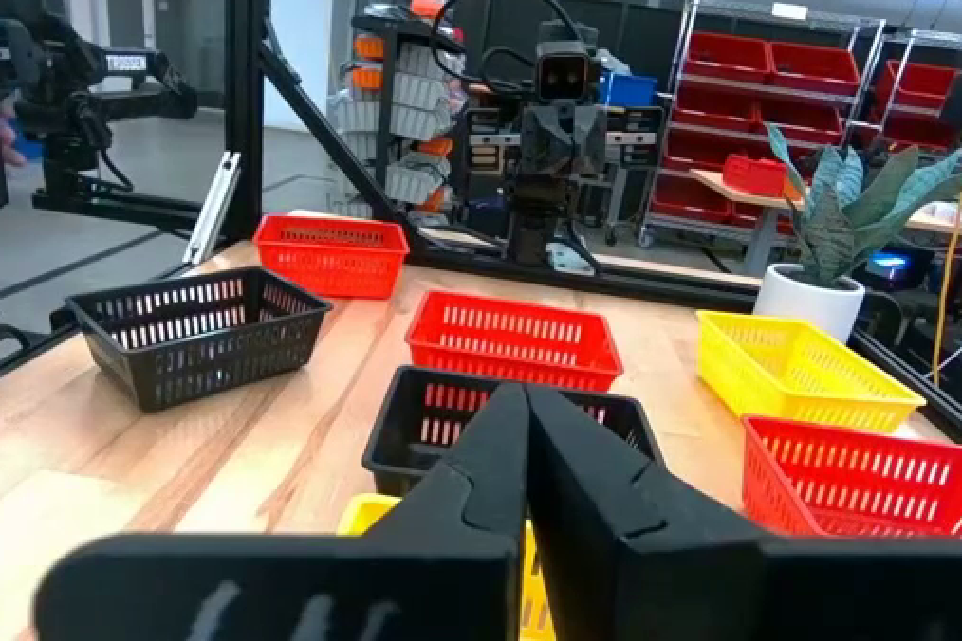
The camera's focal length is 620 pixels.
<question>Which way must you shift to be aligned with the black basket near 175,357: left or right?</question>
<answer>left</answer>
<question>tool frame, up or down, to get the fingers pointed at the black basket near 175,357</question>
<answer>down</answer>
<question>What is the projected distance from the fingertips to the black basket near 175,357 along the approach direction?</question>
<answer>approx. 25.6 centimetres</answer>
